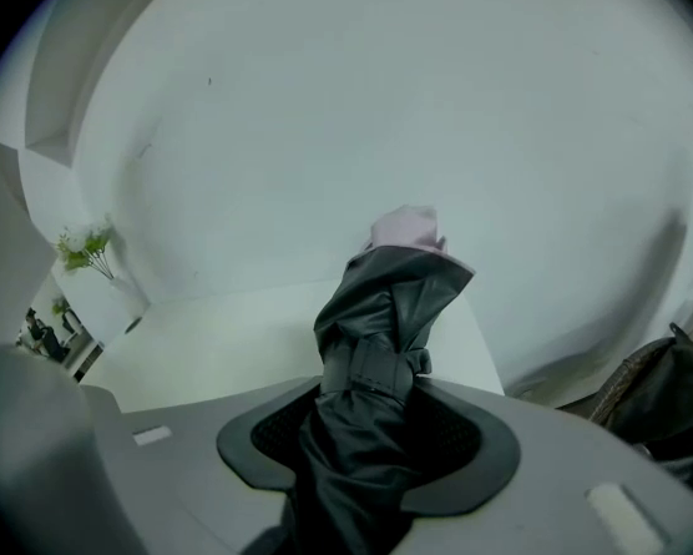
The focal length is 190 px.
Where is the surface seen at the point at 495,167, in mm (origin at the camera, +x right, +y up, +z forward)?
(138, 107, 133)

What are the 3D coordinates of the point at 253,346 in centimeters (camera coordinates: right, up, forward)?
(-9.9, -7.1, 18.2)

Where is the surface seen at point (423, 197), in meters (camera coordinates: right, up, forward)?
(0.073, 0.078, 0.166)

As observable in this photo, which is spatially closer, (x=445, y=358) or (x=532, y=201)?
(x=445, y=358)

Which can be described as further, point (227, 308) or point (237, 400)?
point (227, 308)

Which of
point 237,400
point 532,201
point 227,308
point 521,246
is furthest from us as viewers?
point 227,308

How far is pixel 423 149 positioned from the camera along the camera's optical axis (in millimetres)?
143

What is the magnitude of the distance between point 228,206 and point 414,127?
8.79 inches

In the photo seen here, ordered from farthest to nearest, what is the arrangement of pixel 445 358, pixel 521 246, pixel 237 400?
pixel 521 246, pixel 445 358, pixel 237 400

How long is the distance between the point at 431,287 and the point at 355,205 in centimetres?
13.2

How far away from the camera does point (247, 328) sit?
0.210 meters

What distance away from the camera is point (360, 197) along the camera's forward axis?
7.08 inches

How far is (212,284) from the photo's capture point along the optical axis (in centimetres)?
29.8

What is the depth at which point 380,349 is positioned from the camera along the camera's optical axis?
89mm

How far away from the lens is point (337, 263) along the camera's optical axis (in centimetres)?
22.6

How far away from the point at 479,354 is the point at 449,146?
0.579 ft

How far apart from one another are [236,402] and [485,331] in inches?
12.31

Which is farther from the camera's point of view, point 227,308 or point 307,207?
point 227,308

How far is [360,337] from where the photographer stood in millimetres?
92

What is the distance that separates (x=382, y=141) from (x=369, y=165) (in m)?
0.024

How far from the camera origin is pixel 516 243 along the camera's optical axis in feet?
0.534

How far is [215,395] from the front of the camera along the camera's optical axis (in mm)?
137

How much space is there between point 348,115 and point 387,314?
173mm
